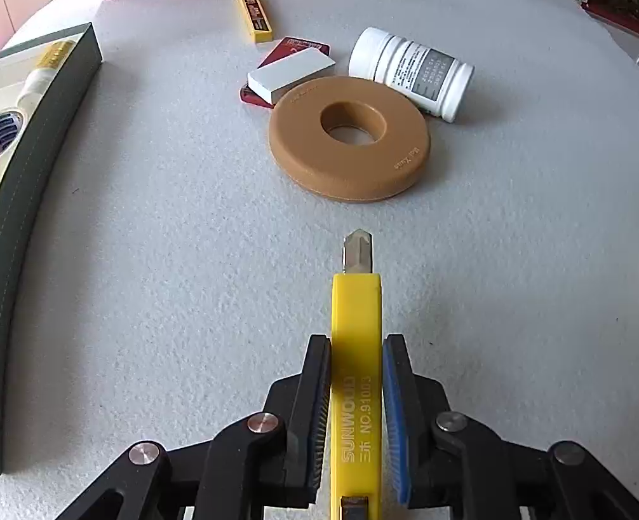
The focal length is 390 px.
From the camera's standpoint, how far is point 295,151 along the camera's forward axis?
0.575ft

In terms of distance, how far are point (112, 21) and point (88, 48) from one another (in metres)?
0.104

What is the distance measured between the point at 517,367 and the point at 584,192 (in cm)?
13.1

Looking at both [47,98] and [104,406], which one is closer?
[104,406]

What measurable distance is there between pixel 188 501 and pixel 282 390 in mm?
38

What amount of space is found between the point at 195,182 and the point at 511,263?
0.527 ft

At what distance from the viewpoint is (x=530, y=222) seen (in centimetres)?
18.6

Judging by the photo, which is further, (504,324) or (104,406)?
(504,324)

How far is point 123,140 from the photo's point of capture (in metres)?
0.200

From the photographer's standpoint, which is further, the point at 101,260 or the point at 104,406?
the point at 101,260

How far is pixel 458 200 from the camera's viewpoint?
189 millimetres

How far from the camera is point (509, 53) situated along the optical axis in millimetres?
278

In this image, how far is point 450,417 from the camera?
0.077 meters

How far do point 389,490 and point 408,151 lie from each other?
0.150 m

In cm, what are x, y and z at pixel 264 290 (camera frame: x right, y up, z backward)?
(-2.3, -1.3, -16.0)

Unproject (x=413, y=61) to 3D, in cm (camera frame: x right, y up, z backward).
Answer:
(5.0, 11.1, -19.3)

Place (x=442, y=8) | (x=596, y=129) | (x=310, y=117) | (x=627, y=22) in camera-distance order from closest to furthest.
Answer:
(x=310, y=117) < (x=596, y=129) < (x=442, y=8) < (x=627, y=22)

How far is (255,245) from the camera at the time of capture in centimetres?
17.1

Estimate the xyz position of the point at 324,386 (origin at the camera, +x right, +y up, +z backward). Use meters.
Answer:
(0.001, -0.032, -0.096)

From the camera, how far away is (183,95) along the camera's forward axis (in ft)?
0.725

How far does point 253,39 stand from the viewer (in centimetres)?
25.2

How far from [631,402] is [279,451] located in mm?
174

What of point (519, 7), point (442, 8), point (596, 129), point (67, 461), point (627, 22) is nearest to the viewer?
point (67, 461)
